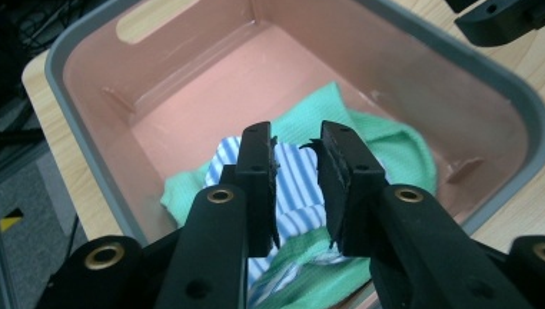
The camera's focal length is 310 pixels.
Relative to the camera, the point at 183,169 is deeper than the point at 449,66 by 9 cm.
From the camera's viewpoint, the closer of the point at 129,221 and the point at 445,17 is the point at 129,221.
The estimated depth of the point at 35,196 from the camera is 108 cm.
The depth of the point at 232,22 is 30 cm.
